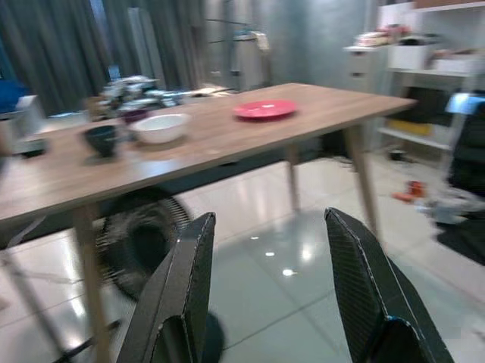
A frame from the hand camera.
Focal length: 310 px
to get centred horizontally in the frame, the white bowl located at column 159, row 126 needs to go right.
Which way the white bowl located at column 159, row 126 moves to reach the pink plate located at column 264, row 110, left or right in the image: right.
Centring the dark cup horizontally in the photo means moving it to the right.
